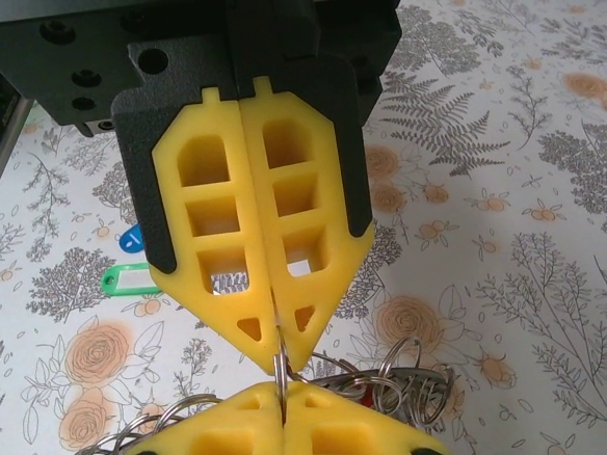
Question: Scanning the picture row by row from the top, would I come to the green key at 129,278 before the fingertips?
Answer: yes

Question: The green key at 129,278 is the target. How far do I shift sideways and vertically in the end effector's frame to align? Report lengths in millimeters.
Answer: left: 102 mm, down: 66 mm

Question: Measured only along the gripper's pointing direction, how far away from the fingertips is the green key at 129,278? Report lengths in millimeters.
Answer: 177 mm

